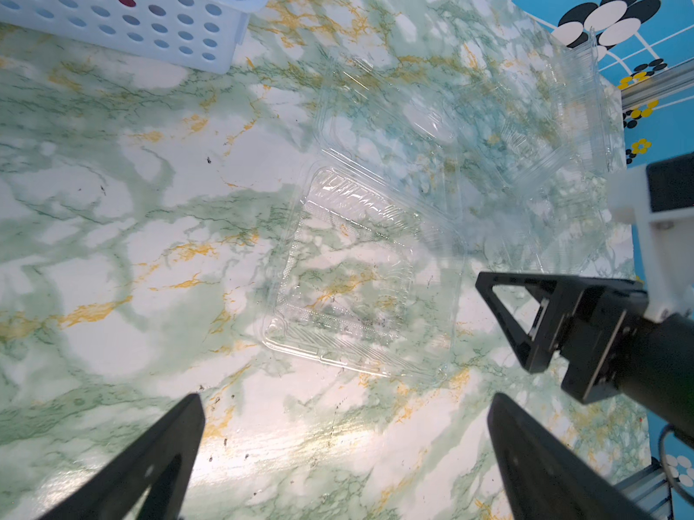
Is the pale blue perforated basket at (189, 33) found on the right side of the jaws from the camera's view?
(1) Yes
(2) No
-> 2
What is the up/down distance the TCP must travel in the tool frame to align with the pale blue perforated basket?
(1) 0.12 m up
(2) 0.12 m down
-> 1
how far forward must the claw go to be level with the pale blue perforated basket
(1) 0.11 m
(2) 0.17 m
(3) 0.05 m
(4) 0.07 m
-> 2
